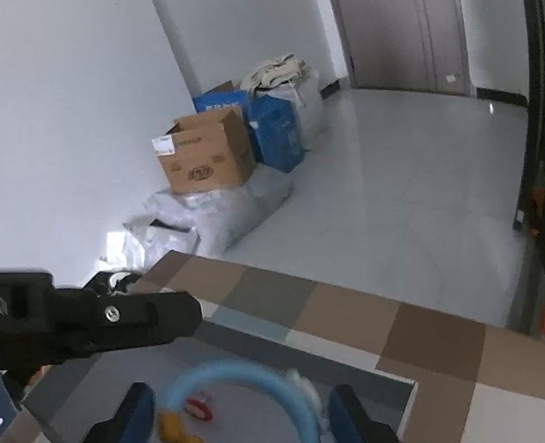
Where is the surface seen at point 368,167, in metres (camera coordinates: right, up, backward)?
(0.361, 0.212, -1.271)

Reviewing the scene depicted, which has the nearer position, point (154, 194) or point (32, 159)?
point (32, 159)

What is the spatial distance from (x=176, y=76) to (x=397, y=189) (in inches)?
33.81

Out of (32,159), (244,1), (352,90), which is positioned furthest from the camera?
(352,90)

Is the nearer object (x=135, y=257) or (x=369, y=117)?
(x=135, y=257)

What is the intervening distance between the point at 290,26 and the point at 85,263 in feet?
5.309

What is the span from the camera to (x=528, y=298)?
0.614m

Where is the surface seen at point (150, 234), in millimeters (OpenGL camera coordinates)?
(-364, -30, -1004)

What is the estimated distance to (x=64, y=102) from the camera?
838 millimetres

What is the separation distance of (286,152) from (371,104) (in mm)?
919

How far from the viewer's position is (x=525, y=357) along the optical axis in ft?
0.515

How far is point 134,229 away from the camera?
100.6 centimetres

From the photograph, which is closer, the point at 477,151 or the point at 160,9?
the point at 160,9

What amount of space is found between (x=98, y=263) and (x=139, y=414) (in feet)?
3.411

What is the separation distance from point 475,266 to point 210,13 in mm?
1334

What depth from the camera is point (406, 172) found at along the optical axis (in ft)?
3.929

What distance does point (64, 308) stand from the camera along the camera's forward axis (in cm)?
8.4

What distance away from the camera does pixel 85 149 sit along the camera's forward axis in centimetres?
91.7

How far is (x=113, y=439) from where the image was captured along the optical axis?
0.068 metres

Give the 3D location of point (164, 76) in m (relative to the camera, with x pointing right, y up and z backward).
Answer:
(-0.360, 0.528, -1.112)

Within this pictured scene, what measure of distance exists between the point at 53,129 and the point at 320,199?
85.7cm

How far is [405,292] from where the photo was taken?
0.750 meters

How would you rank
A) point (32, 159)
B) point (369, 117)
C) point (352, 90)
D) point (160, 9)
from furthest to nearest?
1. point (352, 90)
2. point (369, 117)
3. point (160, 9)
4. point (32, 159)
